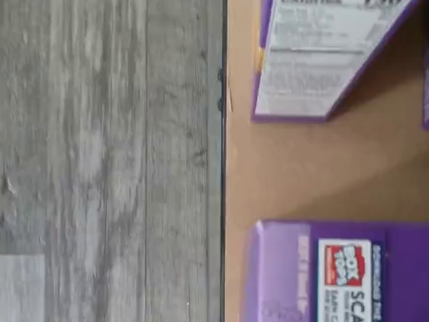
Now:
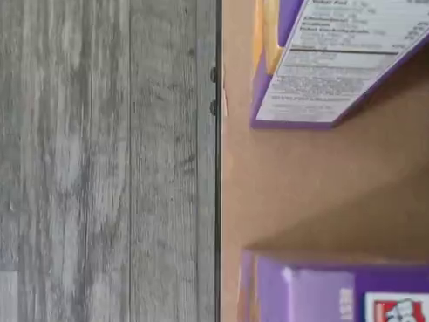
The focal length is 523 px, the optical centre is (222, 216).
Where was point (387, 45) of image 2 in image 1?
[352, 46]
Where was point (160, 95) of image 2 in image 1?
[173, 94]
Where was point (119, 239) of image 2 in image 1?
[135, 226]
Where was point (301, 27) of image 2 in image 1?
[274, 31]
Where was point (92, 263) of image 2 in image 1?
[112, 248]
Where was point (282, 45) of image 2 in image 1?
[263, 47]
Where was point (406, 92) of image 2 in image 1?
[397, 88]
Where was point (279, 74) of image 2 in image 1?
[266, 72]
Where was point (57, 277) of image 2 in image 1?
[80, 260]
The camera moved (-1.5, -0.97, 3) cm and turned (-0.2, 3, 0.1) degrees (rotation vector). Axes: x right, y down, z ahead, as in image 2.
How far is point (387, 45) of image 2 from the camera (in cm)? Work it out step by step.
Match in image 1: (352, 46)
Lens distortion: small
Corrected for the turn = (352, 46) rotated by (0.2, -3, -0.1) degrees = (323, 46)
Parallax in x = 323 - 387 = -64 px
Pixels from centre = 323 - 222 = 101 px
Depth = (focal length × move right - pixels from centre × move ahead) / parallax = (523 × (-1.5) - 101 × 3) / (-64) = (-784.5 - 303) / (-64) = -1087.5 / (-64) = 17.0 cm
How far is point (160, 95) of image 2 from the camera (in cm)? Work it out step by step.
Match in image 1: (173, 94)
Lens distortion: small
Corrected for the turn = (173, 94) rotated by (0.2, -3, -0.1) degrees = (145, 91)
Parallax in x = 145 - 160 = -15 px
Pixels from centre = 145 - 222 = -77 px
Depth = (focal length × move right - pixels from centre × move ahead) / parallax = (523 × (-1.5) - (-77) × 3) / (-15) = (-784.5 - (-231)) / (-15) = -553.5 / (-15) = 36.9 cm
